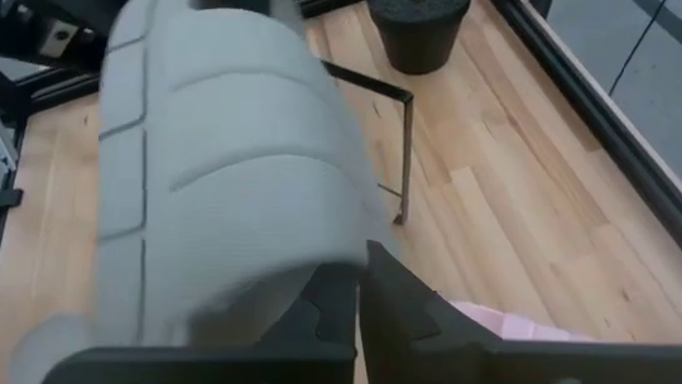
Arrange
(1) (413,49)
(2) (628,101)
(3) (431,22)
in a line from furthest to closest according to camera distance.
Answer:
(2) (628,101) → (1) (413,49) → (3) (431,22)

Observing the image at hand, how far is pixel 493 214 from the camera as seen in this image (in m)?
0.42

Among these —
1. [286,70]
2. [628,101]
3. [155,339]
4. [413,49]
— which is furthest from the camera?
[628,101]

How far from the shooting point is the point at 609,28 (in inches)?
64.26

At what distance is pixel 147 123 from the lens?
11.0 cm

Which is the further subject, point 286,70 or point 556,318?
point 556,318

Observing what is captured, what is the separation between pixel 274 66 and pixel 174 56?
0.03 meters

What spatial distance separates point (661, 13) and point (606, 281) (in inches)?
69.38

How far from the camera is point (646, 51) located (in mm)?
1549

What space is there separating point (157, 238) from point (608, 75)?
5.908 ft

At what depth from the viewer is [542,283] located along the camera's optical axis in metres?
0.38

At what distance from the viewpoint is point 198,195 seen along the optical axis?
0.319 feet

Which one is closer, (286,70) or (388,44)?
(286,70)

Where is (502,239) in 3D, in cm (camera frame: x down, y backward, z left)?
(4.6, -41.1, -15.7)

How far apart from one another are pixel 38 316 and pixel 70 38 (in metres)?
0.40

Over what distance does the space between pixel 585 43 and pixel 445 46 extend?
1.45m

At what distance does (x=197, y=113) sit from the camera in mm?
106

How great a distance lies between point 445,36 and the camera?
46.9 centimetres

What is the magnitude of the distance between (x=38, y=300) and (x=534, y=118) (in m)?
0.61

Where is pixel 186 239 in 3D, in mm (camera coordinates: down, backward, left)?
(11, -94, 36)

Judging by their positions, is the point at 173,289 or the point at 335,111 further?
the point at 335,111

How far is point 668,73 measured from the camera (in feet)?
4.87

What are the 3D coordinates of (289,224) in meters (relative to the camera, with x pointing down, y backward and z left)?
(0.007, -0.093, 0.012)
